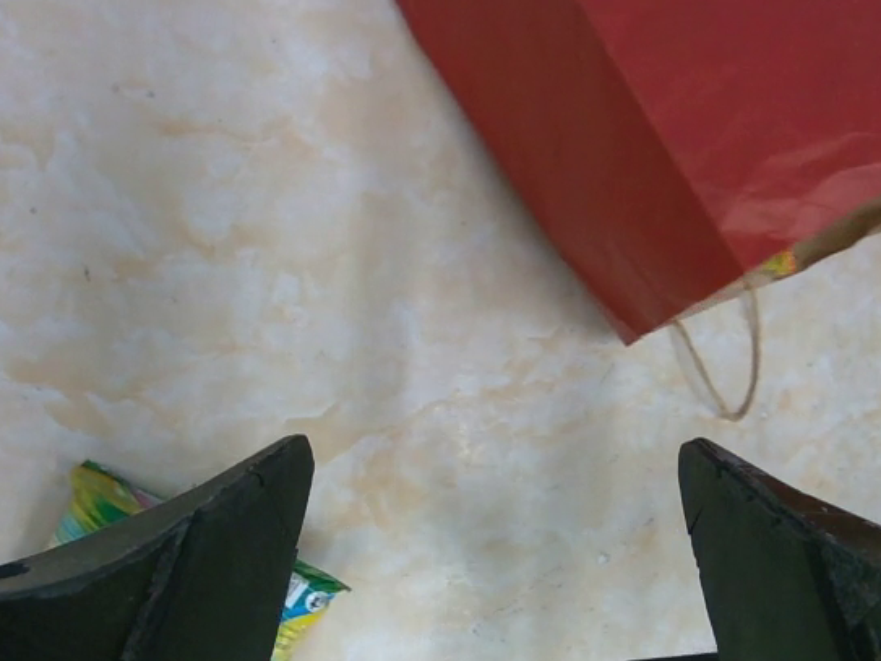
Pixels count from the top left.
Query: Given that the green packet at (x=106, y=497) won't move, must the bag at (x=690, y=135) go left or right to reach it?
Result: left
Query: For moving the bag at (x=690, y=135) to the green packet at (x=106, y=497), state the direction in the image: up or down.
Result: down
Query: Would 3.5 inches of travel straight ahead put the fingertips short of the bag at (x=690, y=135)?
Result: yes
